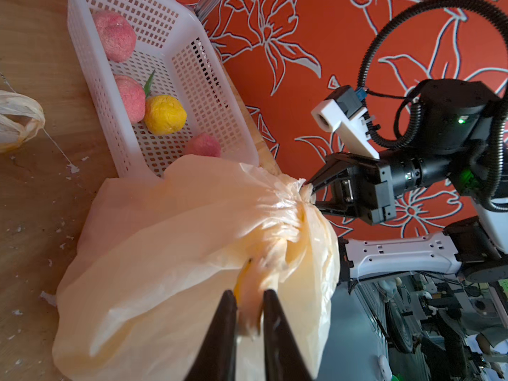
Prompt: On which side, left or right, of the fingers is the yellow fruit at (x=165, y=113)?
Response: left

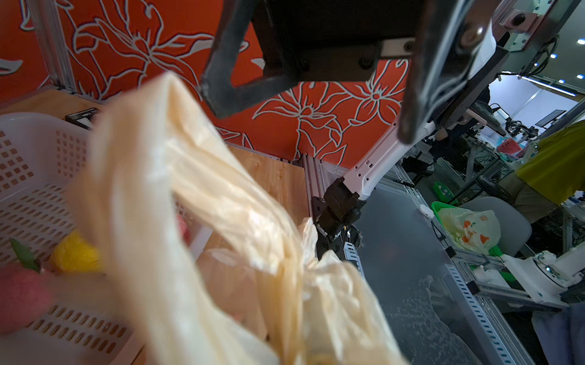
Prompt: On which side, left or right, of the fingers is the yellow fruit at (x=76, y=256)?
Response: left

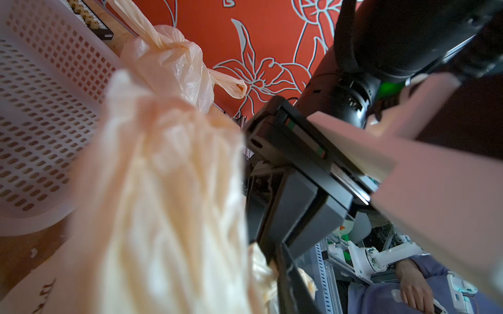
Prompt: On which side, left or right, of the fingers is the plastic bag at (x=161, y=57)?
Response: left

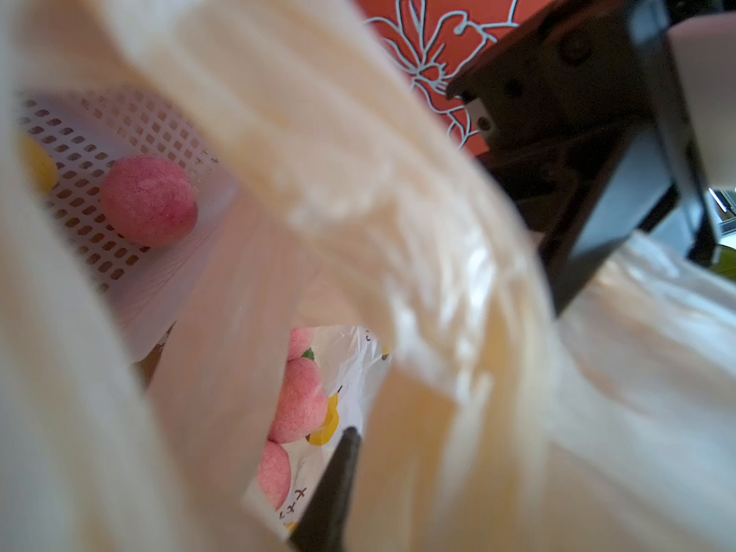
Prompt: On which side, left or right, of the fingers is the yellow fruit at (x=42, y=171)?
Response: left

